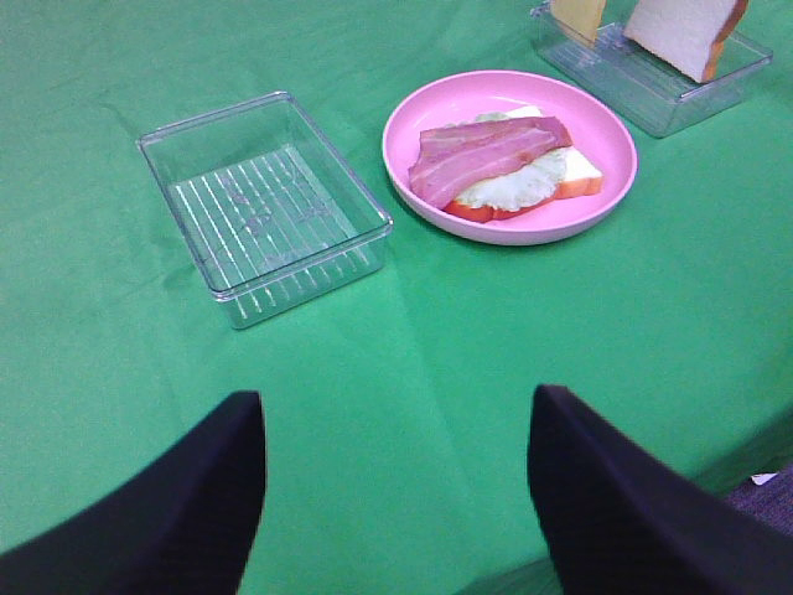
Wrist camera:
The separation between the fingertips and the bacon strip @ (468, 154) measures 15.8 in.
